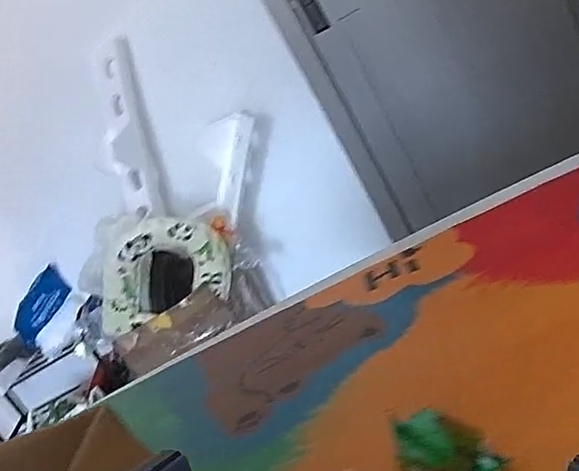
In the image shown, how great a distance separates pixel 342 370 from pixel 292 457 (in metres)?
0.087

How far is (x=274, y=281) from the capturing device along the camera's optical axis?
217.6 cm

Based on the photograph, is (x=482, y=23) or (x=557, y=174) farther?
(x=482, y=23)

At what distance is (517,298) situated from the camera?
42.5 centimetres

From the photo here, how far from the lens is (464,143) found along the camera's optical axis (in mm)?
1998

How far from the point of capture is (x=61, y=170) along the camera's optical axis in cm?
207.1

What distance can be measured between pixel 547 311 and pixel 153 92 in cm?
176.6

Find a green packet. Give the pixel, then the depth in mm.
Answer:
(443, 445), 277 mm

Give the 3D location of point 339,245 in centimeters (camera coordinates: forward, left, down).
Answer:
(212.4, -16.4, 3.1)

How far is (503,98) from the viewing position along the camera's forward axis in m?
1.940

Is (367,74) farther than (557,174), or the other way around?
(367,74)

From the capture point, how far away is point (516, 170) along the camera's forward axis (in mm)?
2016

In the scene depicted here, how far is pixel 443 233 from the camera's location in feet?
1.910

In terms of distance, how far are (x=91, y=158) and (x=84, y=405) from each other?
787 mm

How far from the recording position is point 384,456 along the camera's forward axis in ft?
1.162

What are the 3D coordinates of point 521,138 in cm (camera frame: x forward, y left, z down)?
(198.2, -74.1, -32.6)

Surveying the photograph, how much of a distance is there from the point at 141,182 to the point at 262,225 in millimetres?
422

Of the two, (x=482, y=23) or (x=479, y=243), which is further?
(x=482, y=23)
